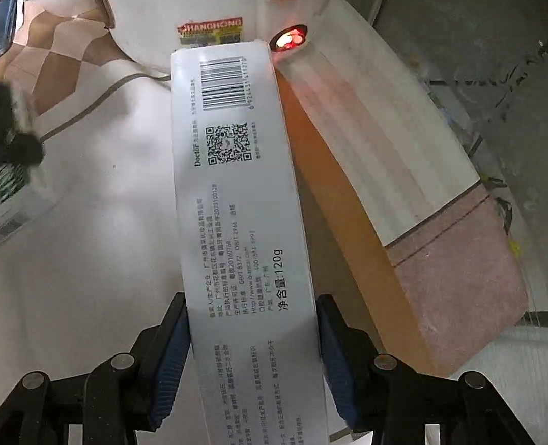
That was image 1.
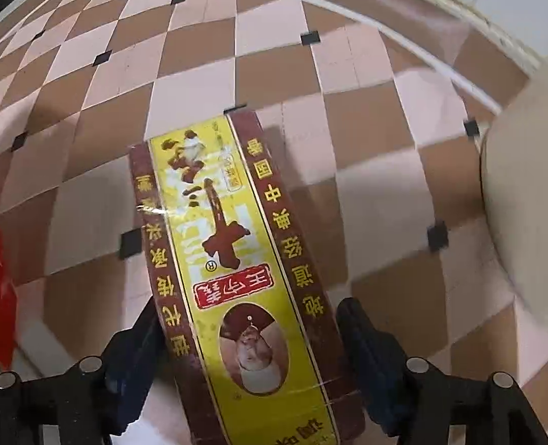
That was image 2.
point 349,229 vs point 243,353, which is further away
point 349,229
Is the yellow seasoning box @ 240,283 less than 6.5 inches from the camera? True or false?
true
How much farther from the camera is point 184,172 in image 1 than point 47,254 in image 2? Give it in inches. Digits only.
1.0
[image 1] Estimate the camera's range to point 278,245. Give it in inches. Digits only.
4.3
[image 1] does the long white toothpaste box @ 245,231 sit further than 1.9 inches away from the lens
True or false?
true
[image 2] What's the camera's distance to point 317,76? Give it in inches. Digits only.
4.5
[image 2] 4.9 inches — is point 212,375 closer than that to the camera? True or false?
true
